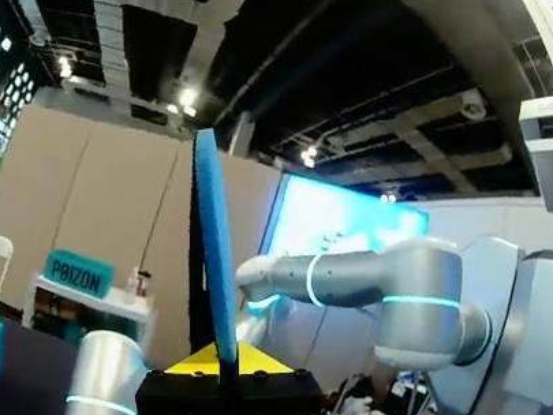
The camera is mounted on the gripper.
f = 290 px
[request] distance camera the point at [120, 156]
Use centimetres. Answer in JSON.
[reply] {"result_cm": 196.9}
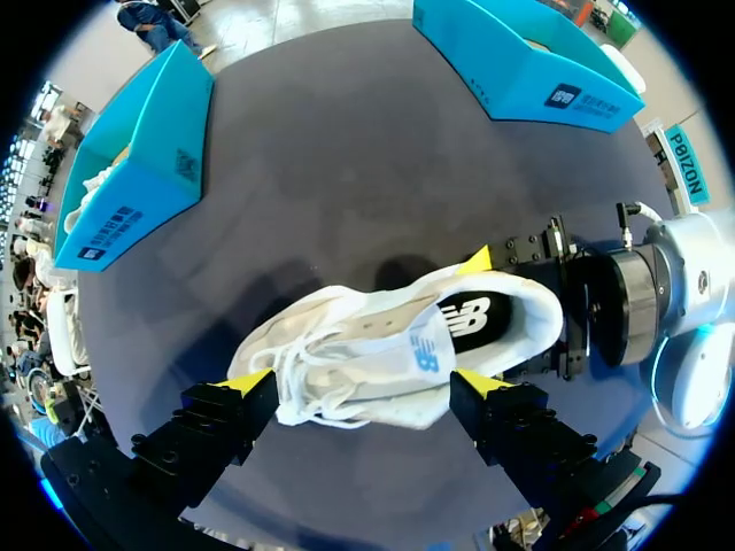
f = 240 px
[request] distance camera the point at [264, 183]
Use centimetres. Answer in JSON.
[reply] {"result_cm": 25.8}
